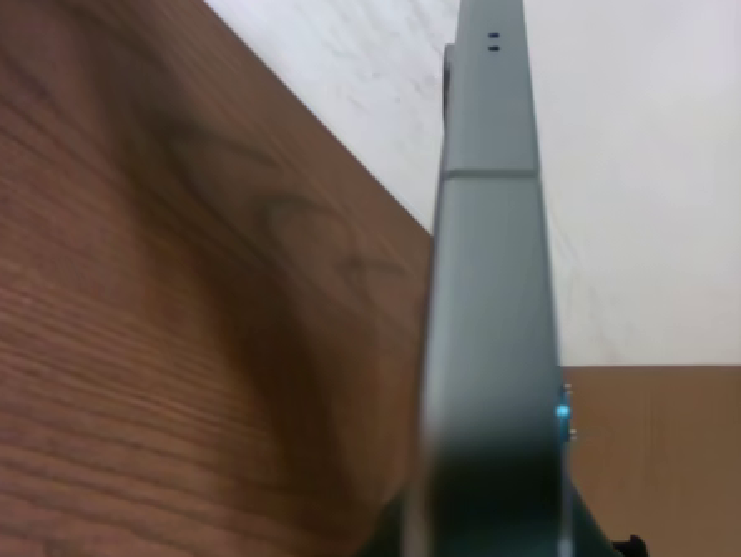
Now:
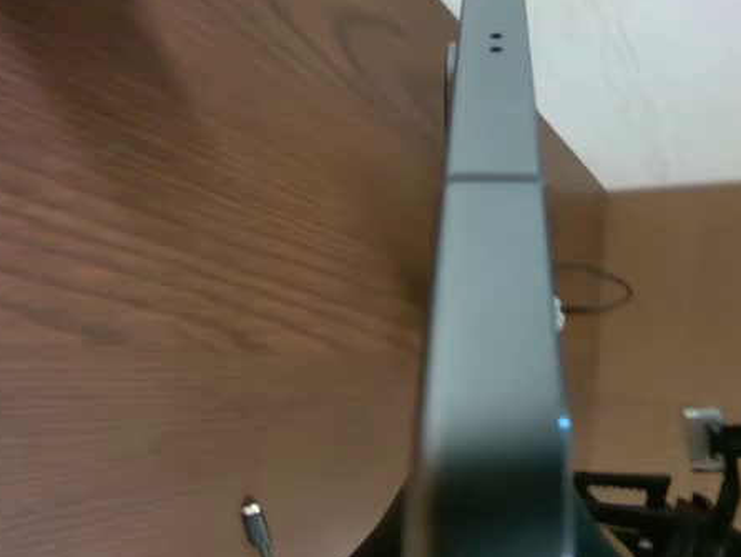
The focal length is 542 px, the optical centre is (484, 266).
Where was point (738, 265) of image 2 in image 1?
[692, 453]
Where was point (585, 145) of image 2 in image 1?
hidden
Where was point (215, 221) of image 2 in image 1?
[62, 408]
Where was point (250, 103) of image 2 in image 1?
[138, 281]
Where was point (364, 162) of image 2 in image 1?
[271, 340]
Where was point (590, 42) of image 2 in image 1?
hidden
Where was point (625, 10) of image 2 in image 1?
[556, 205]
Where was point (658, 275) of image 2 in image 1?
[611, 460]
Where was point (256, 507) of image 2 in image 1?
out of view
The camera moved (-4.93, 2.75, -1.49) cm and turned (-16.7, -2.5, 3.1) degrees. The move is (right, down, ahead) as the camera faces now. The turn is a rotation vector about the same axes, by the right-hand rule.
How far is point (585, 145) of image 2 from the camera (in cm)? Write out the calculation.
Same point in image 1: hidden, so can't triangulate
Estimated depth ≈ 89.9 cm
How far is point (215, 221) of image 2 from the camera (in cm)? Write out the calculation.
Same point in image 1: (62, 408)
Lens distortion: small
Without the rotation = (62, 408) rotated by (16.7, 2.5, -3.1) degrees = (117, 265)
Shift in x = 117 − 215 = -98 px
Pixels from centre = 117 − 484 = -367 px
Depth = (focal length × move right − pixels from centre × move ahead) ÷ shift = (542 × (-4.93) − (-367) × (-1.49)) ÷ (-98) = (-2672.06 − 546.83) ÷ (-98) = -3218.89 ÷ (-98) = 32.8 cm
